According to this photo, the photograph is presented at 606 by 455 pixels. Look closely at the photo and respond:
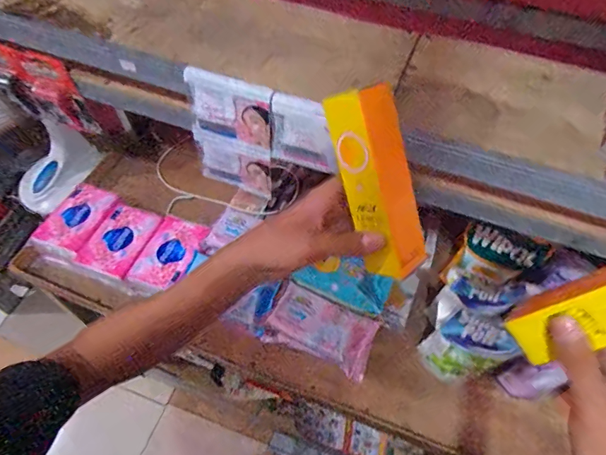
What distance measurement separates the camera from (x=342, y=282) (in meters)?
0.712

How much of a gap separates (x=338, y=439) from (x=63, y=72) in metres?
1.046

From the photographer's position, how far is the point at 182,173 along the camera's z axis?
1135 millimetres

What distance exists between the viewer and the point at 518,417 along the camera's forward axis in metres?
0.682

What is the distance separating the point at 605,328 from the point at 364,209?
18.1 cm

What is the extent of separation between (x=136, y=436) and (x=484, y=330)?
52.06 inches

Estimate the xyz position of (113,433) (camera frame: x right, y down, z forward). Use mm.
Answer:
(-677, 735, 1399)

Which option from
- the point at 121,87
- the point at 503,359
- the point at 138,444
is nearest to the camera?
the point at 121,87

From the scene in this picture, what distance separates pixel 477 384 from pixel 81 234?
0.830 meters

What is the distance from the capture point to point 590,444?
0.849 ft

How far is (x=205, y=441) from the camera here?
1413 millimetres

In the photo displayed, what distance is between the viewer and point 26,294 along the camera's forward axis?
1685 mm

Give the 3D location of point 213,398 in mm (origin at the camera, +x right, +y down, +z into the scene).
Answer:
(-333, 639, 1462)

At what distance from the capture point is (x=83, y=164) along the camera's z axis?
116.3 cm

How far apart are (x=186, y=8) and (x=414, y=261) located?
0.552 metres

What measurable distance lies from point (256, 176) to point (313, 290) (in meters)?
0.276

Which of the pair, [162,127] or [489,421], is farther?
[162,127]

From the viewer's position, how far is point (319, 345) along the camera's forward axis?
26.46 inches

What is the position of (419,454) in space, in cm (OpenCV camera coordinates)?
(31.1, 60.4, 104.1)

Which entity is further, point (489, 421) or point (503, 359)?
point (489, 421)

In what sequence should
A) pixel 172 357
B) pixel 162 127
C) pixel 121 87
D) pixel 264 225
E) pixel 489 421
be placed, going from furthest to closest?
pixel 172 357
pixel 162 127
pixel 489 421
pixel 121 87
pixel 264 225

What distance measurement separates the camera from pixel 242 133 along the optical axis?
484mm

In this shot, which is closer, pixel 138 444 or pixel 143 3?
pixel 143 3
